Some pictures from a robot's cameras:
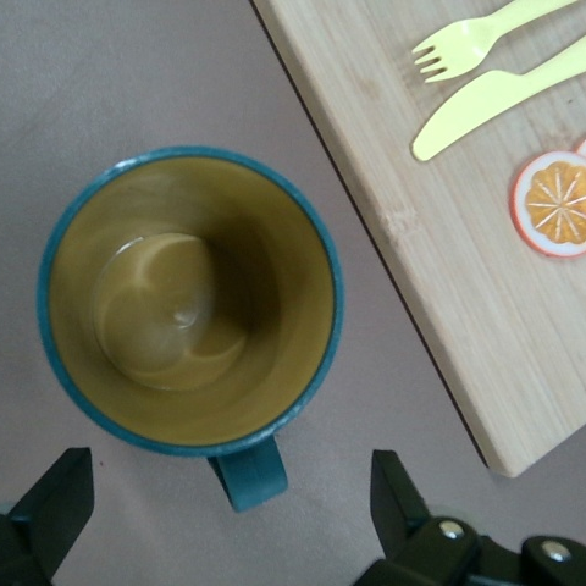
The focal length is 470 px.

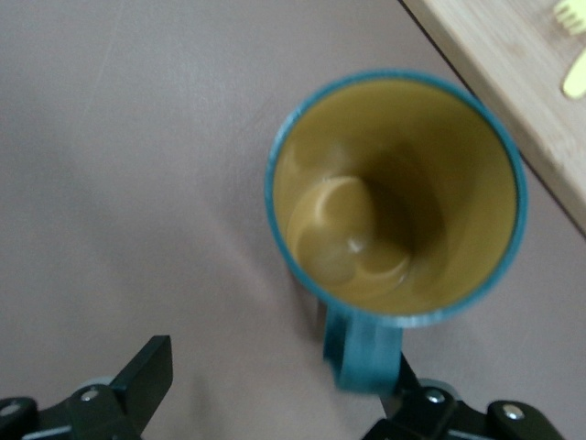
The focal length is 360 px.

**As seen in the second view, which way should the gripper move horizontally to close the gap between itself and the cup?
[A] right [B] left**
[A]

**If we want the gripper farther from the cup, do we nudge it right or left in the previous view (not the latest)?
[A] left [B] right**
[B]

